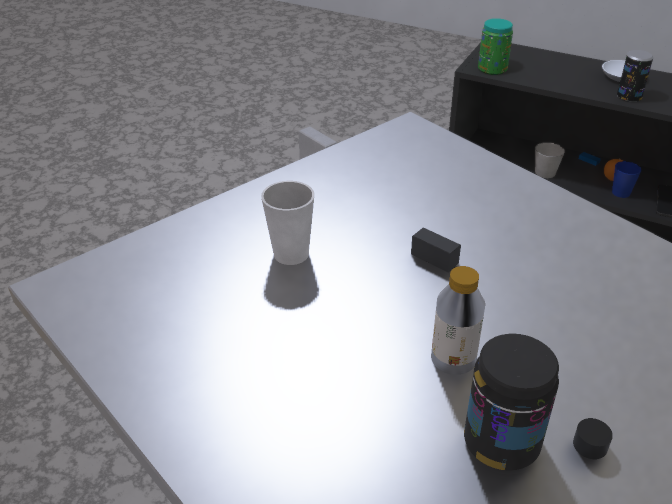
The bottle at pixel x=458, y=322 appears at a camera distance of 29.9 in.
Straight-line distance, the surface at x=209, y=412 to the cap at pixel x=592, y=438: 15.4 in.
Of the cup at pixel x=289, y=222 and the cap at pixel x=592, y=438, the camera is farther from the cup.
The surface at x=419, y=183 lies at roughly 43.8 in from the camera.
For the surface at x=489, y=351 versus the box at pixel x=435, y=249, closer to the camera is the surface at x=489, y=351.
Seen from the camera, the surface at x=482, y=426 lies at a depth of 26.9 in.
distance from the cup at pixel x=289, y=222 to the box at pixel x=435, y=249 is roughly 7.6 in
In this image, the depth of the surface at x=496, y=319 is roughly 34.5 in.
